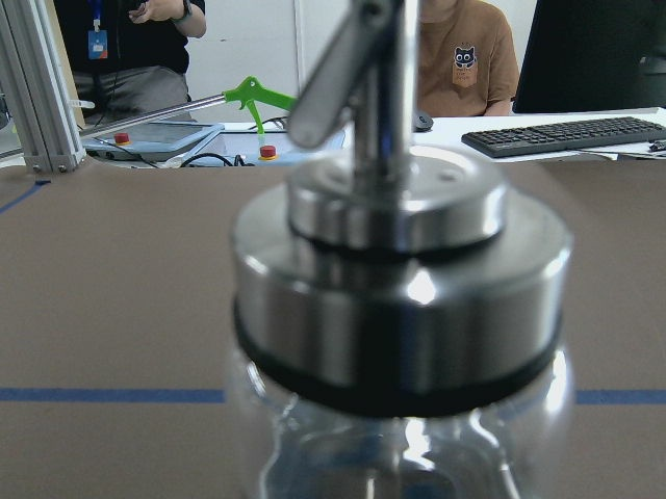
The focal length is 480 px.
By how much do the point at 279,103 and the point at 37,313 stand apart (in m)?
0.749

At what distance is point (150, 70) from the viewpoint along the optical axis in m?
1.481

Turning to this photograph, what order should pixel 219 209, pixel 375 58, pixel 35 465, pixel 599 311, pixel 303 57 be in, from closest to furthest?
pixel 375 58 < pixel 35 465 < pixel 599 311 < pixel 219 209 < pixel 303 57

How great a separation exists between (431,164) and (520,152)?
76.3 cm

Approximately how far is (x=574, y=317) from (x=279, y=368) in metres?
0.207

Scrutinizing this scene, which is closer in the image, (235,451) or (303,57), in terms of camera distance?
(235,451)

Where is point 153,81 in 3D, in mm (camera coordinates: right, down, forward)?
(-552, -509, 1469)

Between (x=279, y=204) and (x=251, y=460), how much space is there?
6.13 inches

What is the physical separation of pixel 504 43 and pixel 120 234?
4.482ft

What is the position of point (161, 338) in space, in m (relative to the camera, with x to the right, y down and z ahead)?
(-0.113, 0.059, 0.315)

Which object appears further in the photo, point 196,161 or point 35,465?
point 196,161

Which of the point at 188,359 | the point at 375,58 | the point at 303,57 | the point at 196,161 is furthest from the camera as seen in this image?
the point at 303,57

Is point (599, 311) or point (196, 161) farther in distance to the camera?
point (196, 161)

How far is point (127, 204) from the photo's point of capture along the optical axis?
0.522 m

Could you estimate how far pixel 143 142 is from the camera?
39.51 inches

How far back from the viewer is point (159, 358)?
298 mm

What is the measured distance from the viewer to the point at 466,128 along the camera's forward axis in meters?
1.156

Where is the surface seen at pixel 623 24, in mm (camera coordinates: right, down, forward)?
(397, -307, 656)

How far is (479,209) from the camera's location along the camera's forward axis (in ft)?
0.814

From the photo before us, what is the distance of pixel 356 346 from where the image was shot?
0.705ft

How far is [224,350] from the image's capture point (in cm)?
30.2

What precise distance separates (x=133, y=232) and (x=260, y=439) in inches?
11.08

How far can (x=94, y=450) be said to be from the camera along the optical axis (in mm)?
237
